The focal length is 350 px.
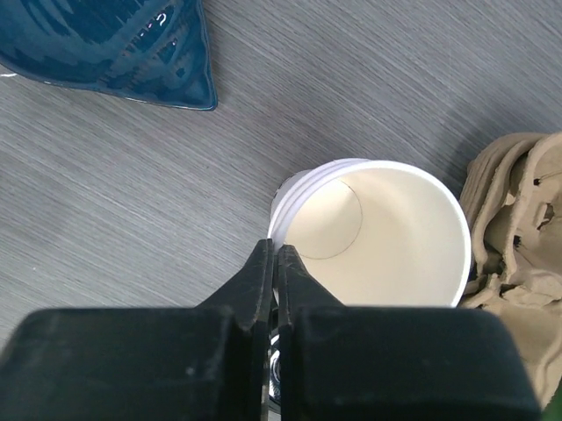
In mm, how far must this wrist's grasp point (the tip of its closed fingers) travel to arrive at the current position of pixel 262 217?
136

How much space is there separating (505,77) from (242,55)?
0.22 metres

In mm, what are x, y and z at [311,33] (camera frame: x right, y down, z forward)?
(22, -135, 261)

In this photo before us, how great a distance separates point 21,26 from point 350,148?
0.24 m

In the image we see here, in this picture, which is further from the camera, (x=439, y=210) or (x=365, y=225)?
(x=365, y=225)

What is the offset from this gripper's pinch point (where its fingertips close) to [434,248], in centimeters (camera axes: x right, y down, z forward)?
(7.5, 0.1, 1.4)

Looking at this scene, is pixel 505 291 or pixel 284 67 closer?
pixel 505 291

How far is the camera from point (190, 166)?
271 millimetres

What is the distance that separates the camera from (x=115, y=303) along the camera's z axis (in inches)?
11.24

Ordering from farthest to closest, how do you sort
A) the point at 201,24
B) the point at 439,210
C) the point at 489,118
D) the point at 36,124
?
the point at 489,118, the point at 36,124, the point at 201,24, the point at 439,210

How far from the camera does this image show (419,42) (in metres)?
0.27

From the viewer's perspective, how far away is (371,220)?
8.78 inches

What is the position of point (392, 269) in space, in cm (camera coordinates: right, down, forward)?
(6.1, 3.3, 19.0)

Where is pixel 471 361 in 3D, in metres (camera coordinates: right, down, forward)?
(0.017, 0.014, 0.030)

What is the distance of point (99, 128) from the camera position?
258mm

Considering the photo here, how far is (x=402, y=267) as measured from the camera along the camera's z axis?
18.2 cm

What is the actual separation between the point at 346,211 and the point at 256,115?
10.3 centimetres

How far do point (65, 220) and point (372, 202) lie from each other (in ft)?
0.77

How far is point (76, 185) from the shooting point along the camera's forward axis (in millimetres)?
264

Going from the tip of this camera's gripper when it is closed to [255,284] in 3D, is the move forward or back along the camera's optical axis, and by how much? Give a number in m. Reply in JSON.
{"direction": "back", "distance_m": 0.056}

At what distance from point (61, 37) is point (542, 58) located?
36.8 centimetres

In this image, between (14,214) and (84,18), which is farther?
(14,214)

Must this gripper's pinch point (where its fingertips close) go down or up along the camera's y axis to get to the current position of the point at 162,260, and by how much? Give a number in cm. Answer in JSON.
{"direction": "down", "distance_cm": 2.4}

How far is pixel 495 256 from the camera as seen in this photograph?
246mm

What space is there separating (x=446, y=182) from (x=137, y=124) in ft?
0.84

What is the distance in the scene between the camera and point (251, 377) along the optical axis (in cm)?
5.9

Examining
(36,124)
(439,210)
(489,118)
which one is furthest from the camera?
(489,118)
